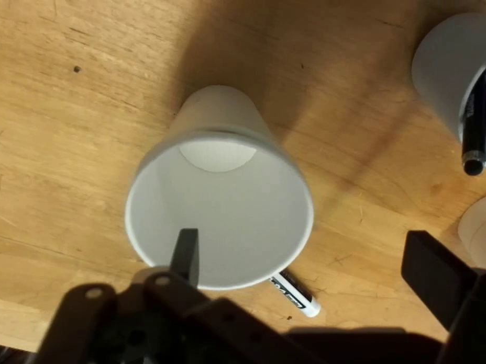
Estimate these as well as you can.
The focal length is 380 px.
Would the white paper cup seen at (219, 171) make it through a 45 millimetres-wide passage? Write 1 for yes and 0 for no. 0
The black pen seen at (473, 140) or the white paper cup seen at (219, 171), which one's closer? the black pen
